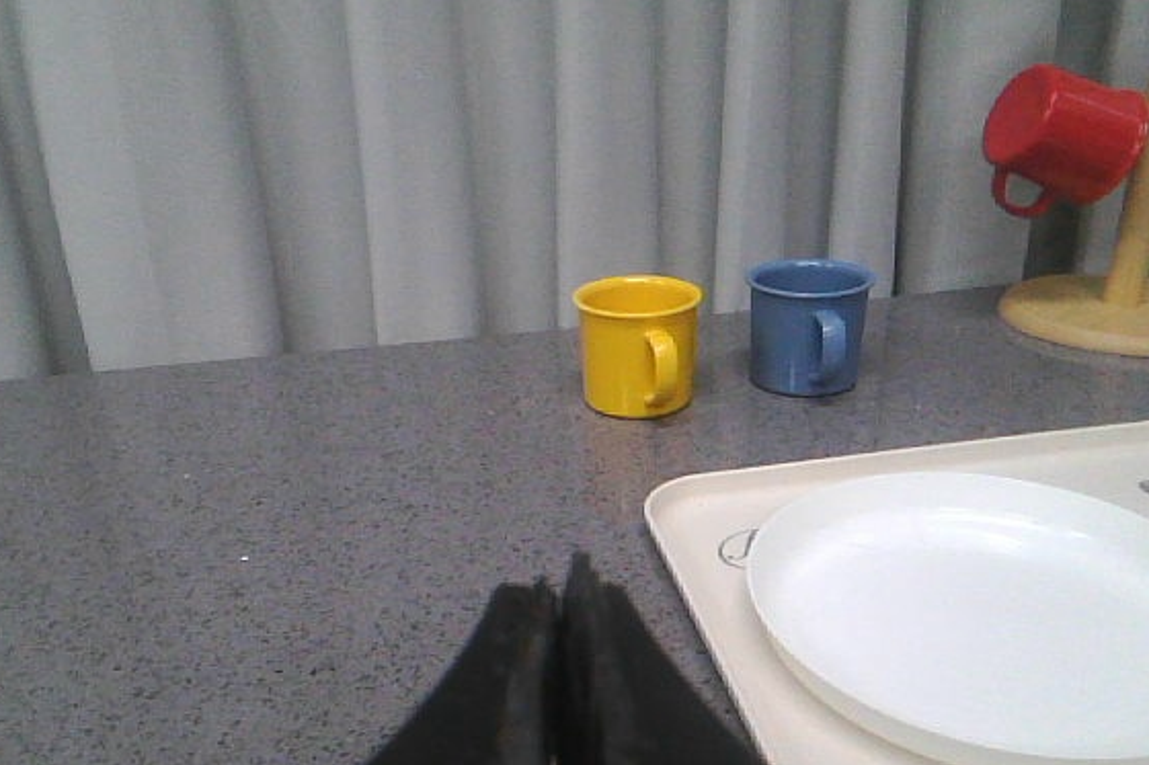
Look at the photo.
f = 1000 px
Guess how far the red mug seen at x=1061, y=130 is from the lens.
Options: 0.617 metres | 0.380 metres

0.617 metres

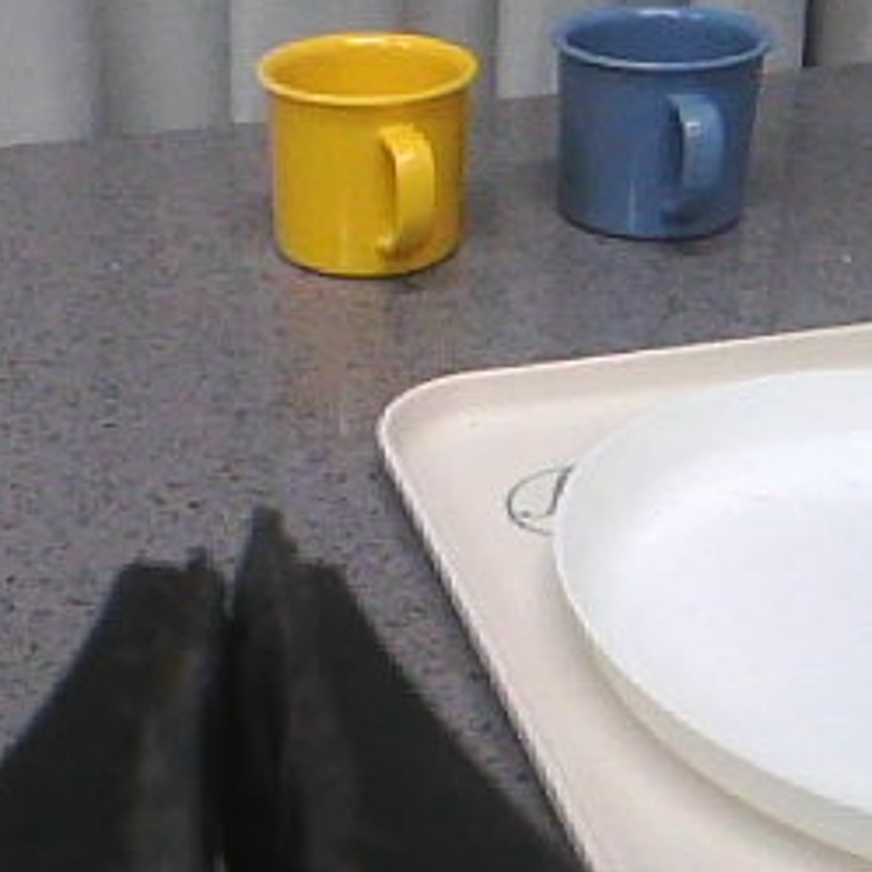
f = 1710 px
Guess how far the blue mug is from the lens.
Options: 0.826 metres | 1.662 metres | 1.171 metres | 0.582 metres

0.582 metres

